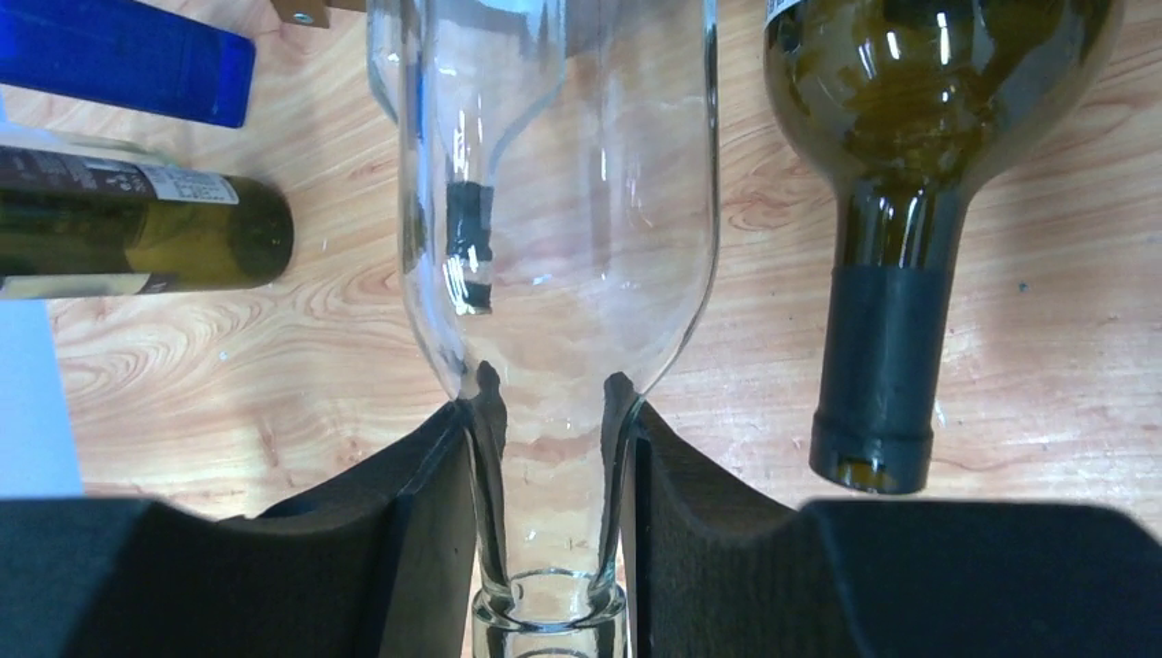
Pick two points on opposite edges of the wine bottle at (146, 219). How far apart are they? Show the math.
True size ~ 7.1 cm
Endpoints: (146, 163), (146, 292)
Size in the image = 292 - 163 = 129 px
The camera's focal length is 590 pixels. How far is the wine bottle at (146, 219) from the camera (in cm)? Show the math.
Distance = focal length * true size / size in the image = 590 * 7.1 / 129 = 32.5 cm
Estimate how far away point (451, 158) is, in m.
0.10
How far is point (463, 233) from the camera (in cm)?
10.3
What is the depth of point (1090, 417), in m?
0.20
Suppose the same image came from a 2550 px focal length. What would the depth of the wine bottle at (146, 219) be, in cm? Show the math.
Distance = focal length * true size / size in the image = 2550 * 7.1 / 129 = 140.3 cm
